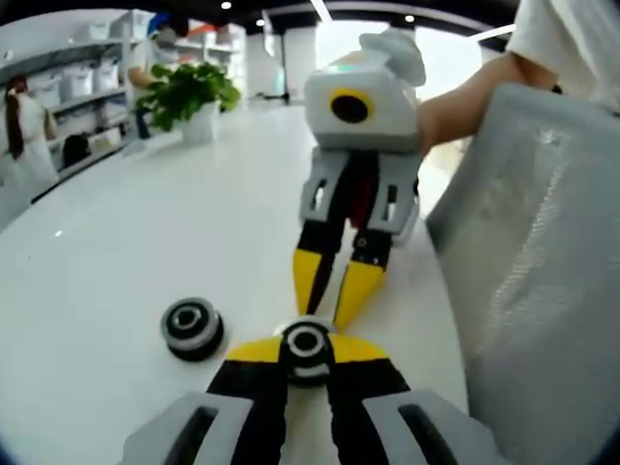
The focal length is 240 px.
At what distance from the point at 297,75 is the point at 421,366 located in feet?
18.25

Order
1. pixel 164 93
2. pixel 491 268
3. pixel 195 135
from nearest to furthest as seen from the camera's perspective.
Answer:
pixel 491 268 → pixel 164 93 → pixel 195 135

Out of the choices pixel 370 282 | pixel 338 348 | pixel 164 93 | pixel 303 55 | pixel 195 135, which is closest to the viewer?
pixel 338 348

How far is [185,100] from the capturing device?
0.59 metres

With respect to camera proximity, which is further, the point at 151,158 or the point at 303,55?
the point at 303,55

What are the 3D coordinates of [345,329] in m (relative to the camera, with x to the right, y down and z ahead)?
(0.024, 0.065, 0.151)

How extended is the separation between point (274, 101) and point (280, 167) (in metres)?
1.76

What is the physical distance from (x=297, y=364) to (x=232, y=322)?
64 mm

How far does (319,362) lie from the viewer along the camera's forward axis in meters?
0.11

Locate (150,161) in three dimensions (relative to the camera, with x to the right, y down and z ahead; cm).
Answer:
(-47.0, -20.6, 57.5)

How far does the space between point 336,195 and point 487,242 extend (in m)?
0.16

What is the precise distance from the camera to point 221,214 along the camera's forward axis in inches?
11.20

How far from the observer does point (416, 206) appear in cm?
14.5

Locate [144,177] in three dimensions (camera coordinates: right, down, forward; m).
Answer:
(-0.383, -0.125, 0.453)

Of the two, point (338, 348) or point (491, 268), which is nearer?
point (338, 348)

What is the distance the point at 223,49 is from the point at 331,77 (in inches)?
168.83

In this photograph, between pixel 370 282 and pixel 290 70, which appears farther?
pixel 290 70

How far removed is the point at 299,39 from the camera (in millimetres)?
4017

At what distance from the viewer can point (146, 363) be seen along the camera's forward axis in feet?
0.39

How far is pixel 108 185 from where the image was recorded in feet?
1.45

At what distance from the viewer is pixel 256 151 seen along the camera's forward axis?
531 mm

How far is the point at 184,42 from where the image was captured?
2.09 meters

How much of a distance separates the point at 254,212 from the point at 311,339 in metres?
0.19
